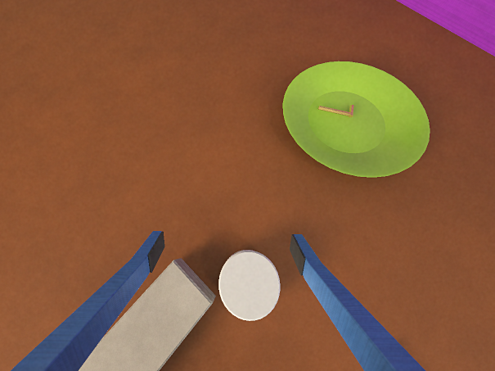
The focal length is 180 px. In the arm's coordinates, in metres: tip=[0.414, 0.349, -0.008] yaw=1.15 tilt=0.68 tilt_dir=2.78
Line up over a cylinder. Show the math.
Cylinder: at (249, 285)
Spot straight below the gripper: (231, 241)
Offset right in the image ~ 0.017 m
Offset up in the image ~ -0.036 m
Image right, in the arm's axes = (cos(yaw), sin(yaw)) = (cos(1.15), sin(1.15)) = (0.408, 0.913)
Image up, in the arm's axes = (-sin(yaw), cos(yaw)) = (-0.913, 0.408)
Move = offset right * image right + offset up * image up = 0.017 * (0.408, 0.913) + (-0.036) * (-0.913, 0.408) = (0.040, 0.001) m
Goal = tip + move = (0.414, 0.349) + (0.040, 0.001) = (0.454, 0.350) m
Distance to move = sqrt(0.040**2 + 0.001**2) = 0.040 m
Lined up to begin with (within 0.02 m)? 0.040 >= 0.02, so no
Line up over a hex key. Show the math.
Hex key: at (338, 111)
Spot straight below the gripper: (231, 241)
Offset right in the image ~ 0.146 m
Offset up in the image ~ 0.173 m
Image right, in the arm's axes = (cos(yaw), sin(yaw)) = (cos(1.15), sin(1.15)) = (0.408, 0.913)
Image up, in the arm's axes = (-sin(yaw), cos(yaw)) = (-0.913, 0.408)
Move = offset right * image right + offset up * image up = 0.146 * (0.408, 0.913) + 0.173 * (-0.913, 0.408) = (-0.098, 0.204) m
Goal = tip + move = (0.414, 0.349) + (-0.098, 0.204) = (0.316, 0.553) m
Distance to move = sqrt((-0.098)**2 + 0.204**2) = 0.226 m
Lined up to begin with (within 0.02 m)? 0.226 >= 0.02, so no
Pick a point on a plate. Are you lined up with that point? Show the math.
Plate: at (372, 127)
Spot straight below the gripper: (231, 241)
Offset right in the image ~ 0.191 m
Offset up in the image ~ 0.151 m
Image right, in the arm's axes = (cos(yaw), sin(yaw)) = (cos(1.15), sin(1.15)) = (0.408, 0.913)
Image up, in the arm's axes = (-sin(yaw), cos(yaw)) = (-0.913, 0.408)
Move = offset right * image right + offset up * image up = 0.191 * (0.408, 0.913) + 0.151 * (-0.913, 0.408) = (-0.060, 0.236) m
Goal = tip + move = (0.414, 0.349) + (-0.060, 0.236) = (0.354, 0.585) m
Distance to move = sqrt((-0.060)**2 + 0.236**2) = 0.244 m
Lined up (within 0.02 m)? 0.244 >= 0.02, so no
